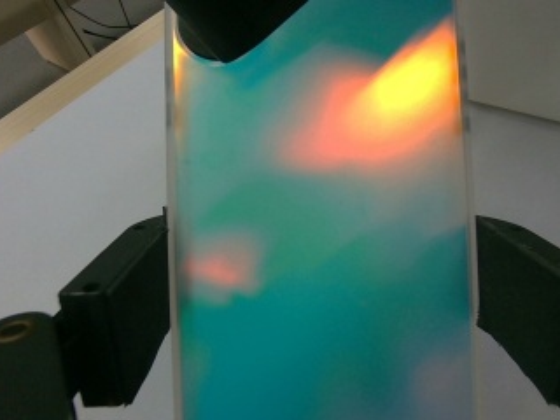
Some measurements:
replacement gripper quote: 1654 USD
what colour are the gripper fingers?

They're black.

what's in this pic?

A wrist-camera view of a flat rectangular object with a blurry multicoloured face between two black gripper fingers, over a pale surface with a wooden edge.

Let me know whether pixel [364, 385] is farther from the camera than 3.9cm.

Yes.

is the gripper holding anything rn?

Yes, it looks to be holding a flat rectangular object between its fingers.

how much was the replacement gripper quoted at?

1654 USD

